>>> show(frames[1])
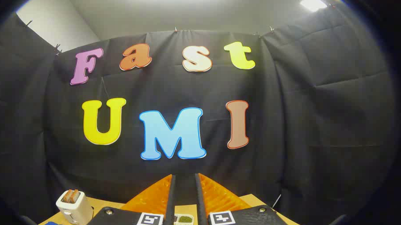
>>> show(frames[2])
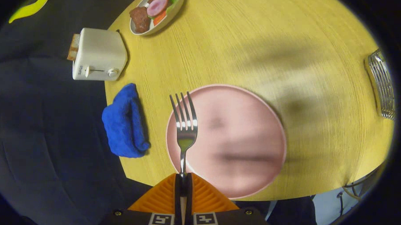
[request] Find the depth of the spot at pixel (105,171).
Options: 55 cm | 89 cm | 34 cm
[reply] 55 cm
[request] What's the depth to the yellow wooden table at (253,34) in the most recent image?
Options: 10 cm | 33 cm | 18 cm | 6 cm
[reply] 18 cm
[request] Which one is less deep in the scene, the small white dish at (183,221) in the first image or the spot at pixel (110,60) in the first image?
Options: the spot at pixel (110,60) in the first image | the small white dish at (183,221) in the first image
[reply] the small white dish at (183,221) in the first image
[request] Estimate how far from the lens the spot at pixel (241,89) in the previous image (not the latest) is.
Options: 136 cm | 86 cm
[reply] 86 cm
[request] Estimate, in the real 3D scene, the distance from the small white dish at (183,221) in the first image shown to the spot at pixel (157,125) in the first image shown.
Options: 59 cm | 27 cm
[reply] 59 cm
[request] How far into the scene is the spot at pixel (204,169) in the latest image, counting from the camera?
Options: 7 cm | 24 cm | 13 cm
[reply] 24 cm
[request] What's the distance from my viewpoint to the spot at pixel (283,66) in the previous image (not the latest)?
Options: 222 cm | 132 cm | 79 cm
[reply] 79 cm
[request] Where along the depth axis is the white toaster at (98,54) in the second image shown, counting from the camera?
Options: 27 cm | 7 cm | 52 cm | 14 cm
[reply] 27 cm
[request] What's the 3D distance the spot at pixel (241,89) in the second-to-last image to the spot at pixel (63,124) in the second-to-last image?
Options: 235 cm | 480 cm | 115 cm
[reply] 115 cm
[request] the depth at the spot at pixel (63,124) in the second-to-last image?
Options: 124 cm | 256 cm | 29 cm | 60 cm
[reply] 60 cm
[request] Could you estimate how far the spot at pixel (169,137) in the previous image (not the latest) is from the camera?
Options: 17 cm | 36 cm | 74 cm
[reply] 74 cm
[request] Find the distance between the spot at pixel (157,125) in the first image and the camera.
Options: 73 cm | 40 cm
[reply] 73 cm
